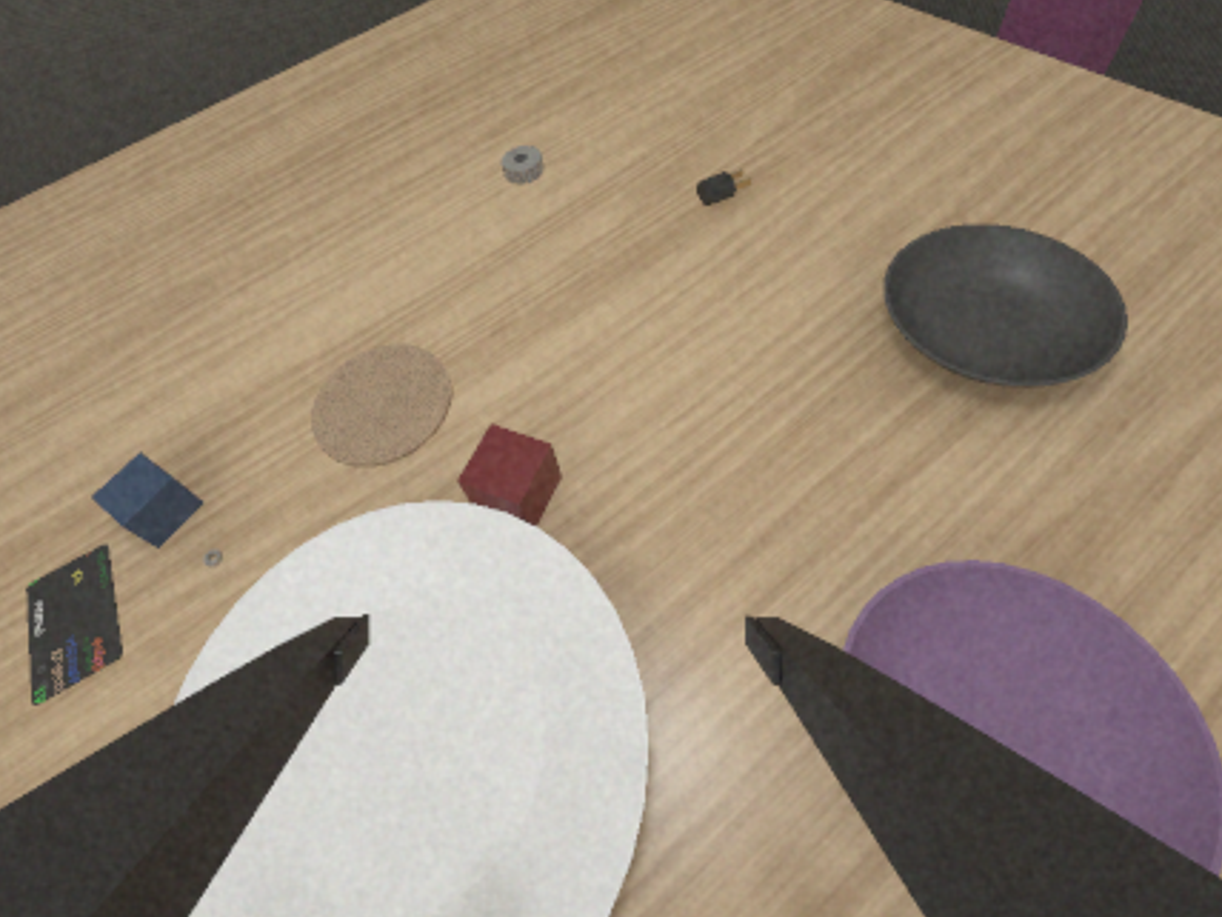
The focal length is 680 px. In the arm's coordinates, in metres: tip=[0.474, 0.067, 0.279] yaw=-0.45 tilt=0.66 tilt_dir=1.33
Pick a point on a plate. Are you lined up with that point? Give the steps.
Plate: at (441, 732)
Where the gripper would land if it went straight down: (626, 754)
Gap right in the picture ≈ -0.098 m
Gap up in the picture ≈ 0.014 m
Picture right, in the arm's axes = (cos(yaw), sin(yaw)) = (cos(-0.45), sin(-0.45)) = (0.900, -0.435)
Picture up, in the arm's axes = (-sin(yaw), cos(yaw)) = (0.435, 0.900)
Move = gap right * picture right + gap up * picture up = -0.098 * (0.900, -0.435) + 0.014 * (0.435, 0.900) = (-0.082, 0.055) m
Goal = tip + move = (0.474, 0.067) + (-0.082, 0.055) = (0.392, 0.122) m
Distance to move = sqrt((-0.082)^2 + 0.055^2) = 0.099 m
Lined up (within 0.02 m)? 0.099 >= 0.02, so no
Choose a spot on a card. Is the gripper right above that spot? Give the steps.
Card: at (72, 624)
Where the gripper would land if it went straight down: (626, 754)
Gap right in the picture ≈ -0.342 m
Gap up in the picture ≈ 0.081 m
Picture right, in the arm's axes = (cos(yaw), sin(yaw)) = (cos(-0.45), sin(-0.45)) = (0.900, -0.435)
Picture up, in the arm's axes = (-sin(yaw), cos(yaw)) = (0.435, 0.900)
Move = gap right * picture right + gap up * picture up = -0.342 * (0.900, -0.435) + 0.081 * (0.435, 0.900) = (-0.273, 0.222) m
Goal = tip + move = (0.474, 0.067) + (-0.273, 0.222) = (0.201, 0.289) m
Distance to move = sqrt((-0.273)^2 + 0.222^2) = 0.352 m
Lined up (within 0.02 m)? 0.352 >= 0.02, so no
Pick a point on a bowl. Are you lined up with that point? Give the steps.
Bowl: at (1054, 692)
Where the gripper would land if it went straight down: (626, 754)
Gap right in the picture ≈ 0.203 m
Gap up in the picture ≈ 0.024 m
Picture right, in the arm's axes = (cos(yaw), sin(yaw)) = (cos(-0.45), sin(-0.45)) = (0.900, -0.435)
Picture up, in the arm's axes = (-sin(yaw), cos(yaw)) = (0.435, 0.900)
Move = gap right * picture right + gap up * picture up = 0.203 * (0.900, -0.435) + 0.024 * (0.435, 0.900) = (0.193, -0.067) m
Goal = tip + move = (0.474, 0.067) + (0.193, -0.067) = (0.667, 0.000) m
Distance to move = sqrt(0.193^2 + (-0.067)^2) = 0.204 m
Lined up (within 0.02 m)? 0.204 >= 0.02, so no
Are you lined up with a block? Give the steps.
Block: at (147, 501)
Where the gripper would land if it went straight down: (626, 754)
Gap right in the picture ≈ -0.291 m
Gap up in the picture ≈ 0.143 m
Picture right, in the arm's axes = (cos(yaw), sin(yaw)) = (cos(-0.45), sin(-0.45)) = (0.900, -0.435)
Picture up, in the arm's axes = (-sin(yaw), cos(yaw)) = (0.435, 0.900)
Move = gap right * picture right + gap up * picture up = -0.291 * (0.900, -0.435) + 0.143 * (0.435, 0.900) = (-0.200, 0.255) m
Goal = tip + move = (0.474, 0.067) + (-0.200, 0.255) = (0.274, 0.322) m
Distance to move = sqrt((-0.200)^2 + 0.255^2) = 0.324 m
Lined up (within 0.02 m)? 0.324 >= 0.02, so no
